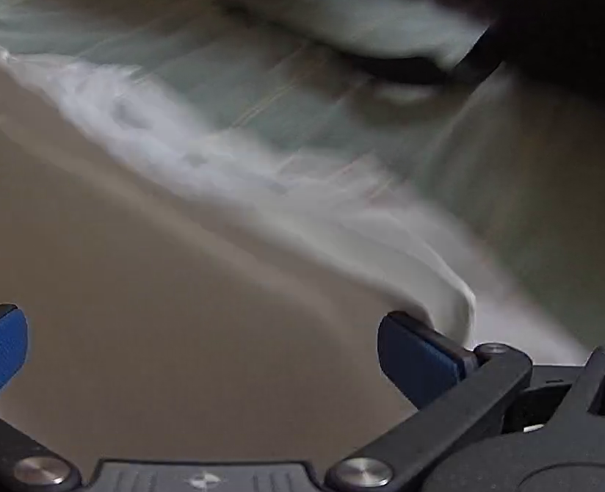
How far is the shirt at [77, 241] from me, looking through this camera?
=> around 8.9 inches
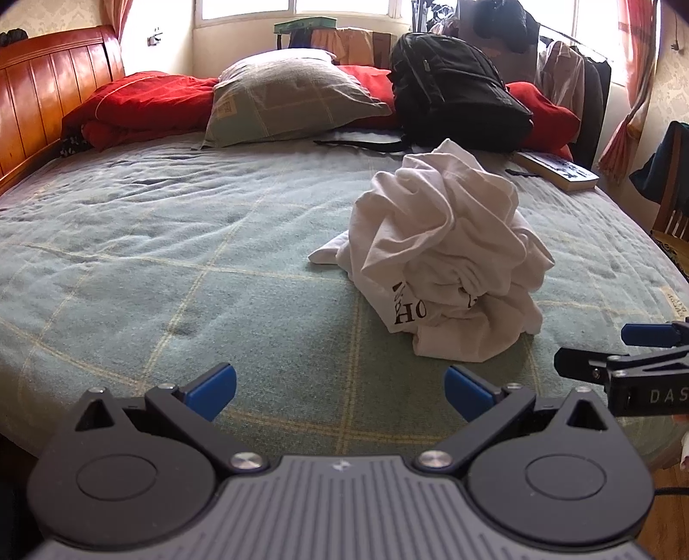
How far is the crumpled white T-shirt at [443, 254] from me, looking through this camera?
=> around 9.2 inches
